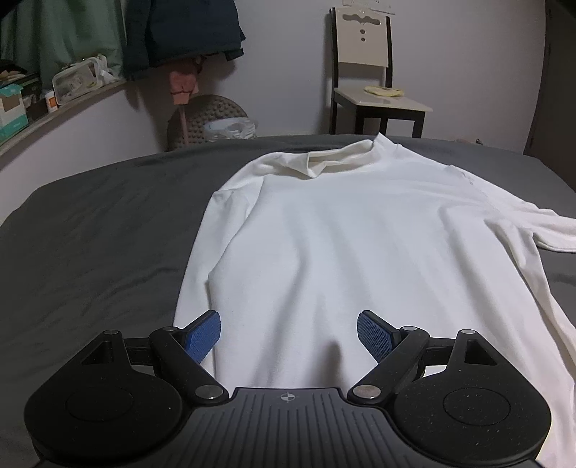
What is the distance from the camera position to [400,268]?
222mm

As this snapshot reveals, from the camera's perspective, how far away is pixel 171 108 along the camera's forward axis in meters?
1.22

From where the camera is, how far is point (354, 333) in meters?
0.18

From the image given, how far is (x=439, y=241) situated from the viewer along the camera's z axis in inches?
9.69

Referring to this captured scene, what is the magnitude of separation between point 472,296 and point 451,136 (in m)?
1.93

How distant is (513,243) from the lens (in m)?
0.24

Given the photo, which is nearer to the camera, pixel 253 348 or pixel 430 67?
pixel 253 348

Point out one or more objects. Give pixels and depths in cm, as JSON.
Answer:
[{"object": "shirt", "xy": [360, 245], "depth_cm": 24.5}, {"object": "bed", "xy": [101, 230], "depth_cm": 27.8}]

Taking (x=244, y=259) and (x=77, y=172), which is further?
(x=77, y=172)

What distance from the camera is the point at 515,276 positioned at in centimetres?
20.5

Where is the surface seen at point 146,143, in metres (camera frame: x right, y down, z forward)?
(-0.708, -0.546, 1.162)

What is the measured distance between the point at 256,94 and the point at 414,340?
159.5 cm

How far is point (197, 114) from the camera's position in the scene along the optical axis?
1283 mm

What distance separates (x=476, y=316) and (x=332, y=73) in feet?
5.11

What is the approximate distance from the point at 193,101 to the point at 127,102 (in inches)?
16.90

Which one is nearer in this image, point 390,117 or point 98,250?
point 98,250

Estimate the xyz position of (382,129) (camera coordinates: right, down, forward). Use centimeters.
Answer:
(58.5, -73.8, 144.2)

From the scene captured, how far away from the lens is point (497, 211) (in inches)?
11.07
